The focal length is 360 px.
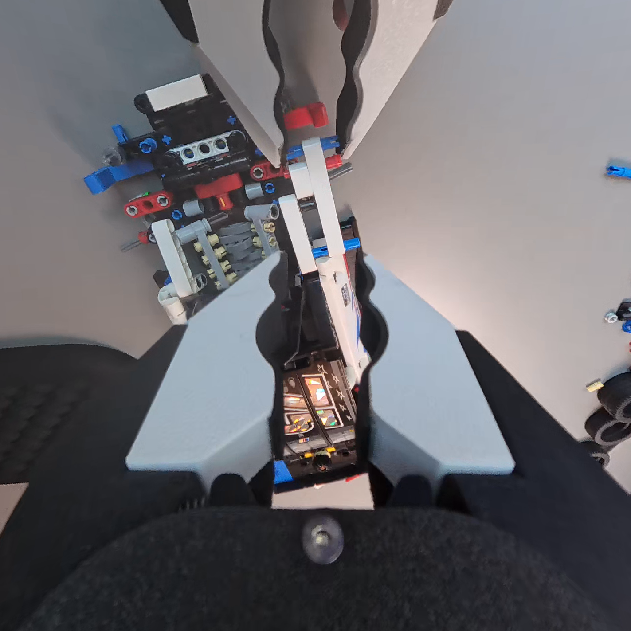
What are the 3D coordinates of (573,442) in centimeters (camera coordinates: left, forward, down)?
(-4.8, 6.7, 2.3)

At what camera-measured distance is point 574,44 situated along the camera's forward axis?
6.41 inches

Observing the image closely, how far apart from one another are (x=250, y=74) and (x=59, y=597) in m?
0.123

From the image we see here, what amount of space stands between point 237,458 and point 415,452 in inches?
1.30

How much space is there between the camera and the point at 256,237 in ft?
0.602

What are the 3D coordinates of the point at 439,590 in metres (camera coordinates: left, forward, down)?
(-0.016, 0.047, 0.034)

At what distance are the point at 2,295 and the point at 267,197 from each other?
0.597ft

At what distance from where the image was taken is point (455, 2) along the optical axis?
0.151 meters

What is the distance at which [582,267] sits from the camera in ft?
0.792

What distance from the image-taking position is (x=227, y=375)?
81 millimetres

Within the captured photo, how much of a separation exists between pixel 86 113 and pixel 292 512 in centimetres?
20.3

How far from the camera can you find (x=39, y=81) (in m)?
0.161

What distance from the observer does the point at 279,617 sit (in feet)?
0.150

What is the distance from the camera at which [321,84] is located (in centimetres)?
16.8

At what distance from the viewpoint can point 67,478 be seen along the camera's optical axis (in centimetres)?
6.4

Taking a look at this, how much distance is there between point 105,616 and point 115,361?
234mm

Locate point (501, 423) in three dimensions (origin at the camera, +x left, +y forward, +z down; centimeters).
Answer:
(-3.7, 7.1, 2.1)
